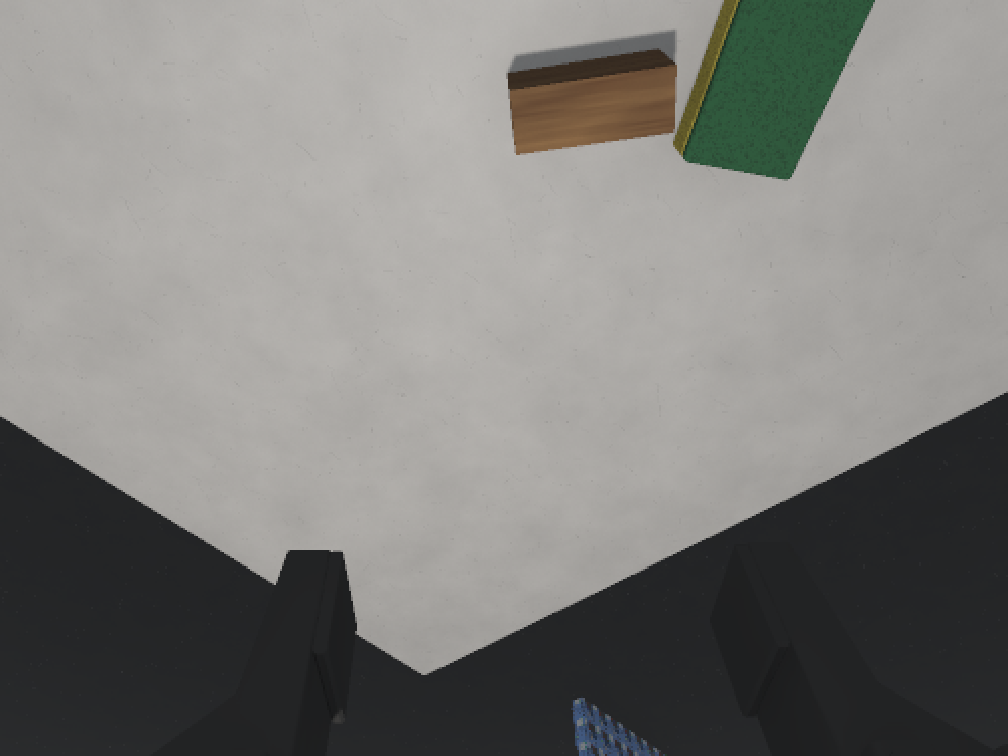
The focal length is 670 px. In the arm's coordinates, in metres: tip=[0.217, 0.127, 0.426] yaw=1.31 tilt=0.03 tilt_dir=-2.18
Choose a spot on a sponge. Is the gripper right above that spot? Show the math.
Sponge: pixel (771, 67)
Where the gripper would land: (495, 85)
Error right in the image ≈ 0.135 m
Error up in the image ≈ 0.011 m
Image right, in the arm's axes = (cos(yaw), sin(yaw)) = (cos(1.31), sin(1.31)) = (0.258, 0.966)
Image up, in the arm's axes = (-sin(yaw), cos(yaw)) = (-0.966, 0.258)
Move = error right · image right + error up · image up = 0.135 · (0.258, 0.966) + 0.011 · (-0.966, 0.258) = (0.024, 0.133) m
Target = tip + move = (0.217, 0.127) + (0.024, 0.133) = (0.241, 0.260) m
Distance to move = √(0.024² + 0.133²) = 0.135 m
Lined up (within 0.02 m)? 0.135 ≥ 0.02, so no
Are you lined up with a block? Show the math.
Block: pixel (593, 101)
Where the gripper would land: (495, 85)
Error right in the image ≈ 0.047 m
Error up in the image ≈ 0.000 m
Image right, in the arm's axes = (cos(yaw), sin(yaw)) = (cos(1.31), sin(1.31)) = (0.258, 0.966)
Image up, in the arm's axes = (-sin(yaw), cos(yaw)) = (-0.966, 0.258)
Move = error right · image right + error up · image up = 0.047 · (0.258, 0.966) + 0.000 · (-0.966, 0.258) = (0.012, 0.045) m
Target = tip + move = (0.217, 0.127) + (0.012, 0.045) = (0.229, 0.172) m
Distance to move = √(0.012² + 0.045²) = 0.047 m
Lined up (within 0.02 m)? 0.047 ≥ 0.02, so no
